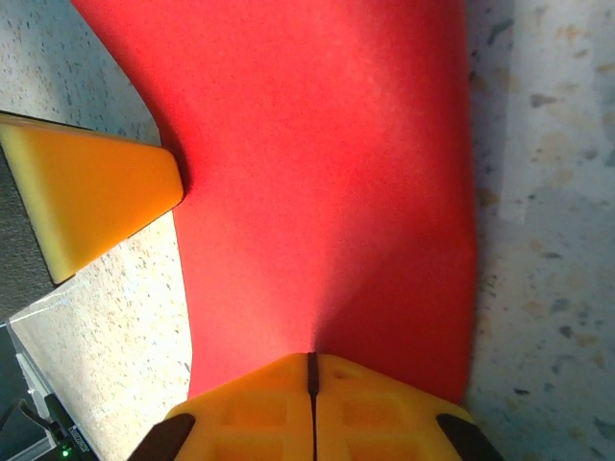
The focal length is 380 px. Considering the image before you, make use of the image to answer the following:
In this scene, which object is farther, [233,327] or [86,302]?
[86,302]

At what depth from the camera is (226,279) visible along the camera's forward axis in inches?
4.30

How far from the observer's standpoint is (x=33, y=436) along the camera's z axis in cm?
62.7

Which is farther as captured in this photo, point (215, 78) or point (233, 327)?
point (233, 327)

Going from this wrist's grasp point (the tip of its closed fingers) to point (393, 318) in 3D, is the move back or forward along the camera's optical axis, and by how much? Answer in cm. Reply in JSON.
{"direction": "back", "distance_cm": 2.1}

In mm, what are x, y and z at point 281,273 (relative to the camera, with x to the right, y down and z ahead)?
(-7, 9, 91)

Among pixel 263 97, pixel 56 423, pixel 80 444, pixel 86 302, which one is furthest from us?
pixel 56 423

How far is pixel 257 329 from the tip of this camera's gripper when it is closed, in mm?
22

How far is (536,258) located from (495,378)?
0.077 feet

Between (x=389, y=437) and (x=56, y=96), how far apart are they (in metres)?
0.182

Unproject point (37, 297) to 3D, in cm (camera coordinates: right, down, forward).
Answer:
(-6.1, 1.4, 8.4)

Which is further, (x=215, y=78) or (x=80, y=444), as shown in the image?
(x=80, y=444)

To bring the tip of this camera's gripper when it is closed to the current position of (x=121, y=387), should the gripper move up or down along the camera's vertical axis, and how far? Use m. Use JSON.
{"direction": "down", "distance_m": 0.061}

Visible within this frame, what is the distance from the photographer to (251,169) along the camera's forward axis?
0.087m

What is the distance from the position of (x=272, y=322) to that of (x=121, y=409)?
21.5 cm

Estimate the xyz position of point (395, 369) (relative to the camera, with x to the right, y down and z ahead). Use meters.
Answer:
(0.018, 0.027, 0.076)

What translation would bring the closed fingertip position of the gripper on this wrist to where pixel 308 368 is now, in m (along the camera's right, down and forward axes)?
(-0.001, -0.006, -0.013)

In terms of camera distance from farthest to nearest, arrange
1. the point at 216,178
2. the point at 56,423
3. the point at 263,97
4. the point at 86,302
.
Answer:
the point at 56,423, the point at 86,302, the point at 216,178, the point at 263,97

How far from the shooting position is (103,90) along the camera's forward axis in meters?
0.128

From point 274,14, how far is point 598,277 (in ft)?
0.218

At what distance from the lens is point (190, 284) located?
12.6 centimetres

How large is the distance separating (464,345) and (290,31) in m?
0.063

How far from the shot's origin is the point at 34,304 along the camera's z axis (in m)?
0.368

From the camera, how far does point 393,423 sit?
0.063 m

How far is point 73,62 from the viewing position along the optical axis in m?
0.137

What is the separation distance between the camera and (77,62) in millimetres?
135
